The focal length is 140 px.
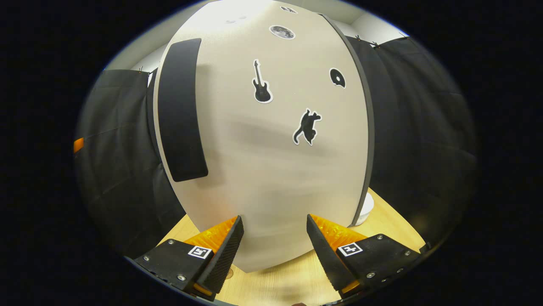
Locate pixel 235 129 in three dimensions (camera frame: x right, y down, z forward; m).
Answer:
(-0.031, -0.025, 0.107)

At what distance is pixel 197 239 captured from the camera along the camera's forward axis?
7.5 centimetres

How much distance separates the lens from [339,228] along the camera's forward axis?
93 millimetres

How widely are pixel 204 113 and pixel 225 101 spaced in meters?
0.020

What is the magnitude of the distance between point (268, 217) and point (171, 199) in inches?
31.21

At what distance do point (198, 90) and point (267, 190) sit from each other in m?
0.125

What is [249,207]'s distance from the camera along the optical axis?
133 mm

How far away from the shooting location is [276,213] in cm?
14.4

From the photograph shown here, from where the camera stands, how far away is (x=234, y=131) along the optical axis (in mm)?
107

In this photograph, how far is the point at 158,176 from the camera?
0.568m

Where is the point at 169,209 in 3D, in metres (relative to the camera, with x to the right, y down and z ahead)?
(-0.609, 0.359, 0.565)

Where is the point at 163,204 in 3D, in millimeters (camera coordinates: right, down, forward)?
(-632, 313, 537)

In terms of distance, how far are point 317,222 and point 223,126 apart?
132 millimetres

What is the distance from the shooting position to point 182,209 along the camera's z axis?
64.7 centimetres

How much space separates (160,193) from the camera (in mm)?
549

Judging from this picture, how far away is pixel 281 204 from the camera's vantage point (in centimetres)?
14.3
